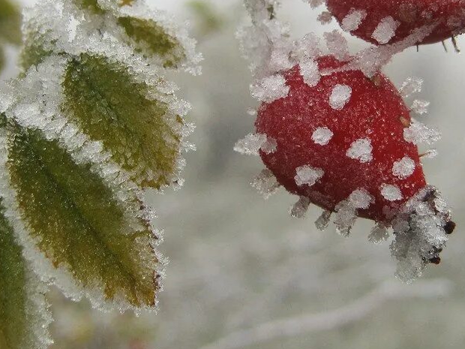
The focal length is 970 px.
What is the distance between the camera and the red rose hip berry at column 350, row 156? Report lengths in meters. 0.077
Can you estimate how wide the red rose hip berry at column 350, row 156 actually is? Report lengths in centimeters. 1.2
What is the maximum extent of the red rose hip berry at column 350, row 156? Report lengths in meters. 0.020
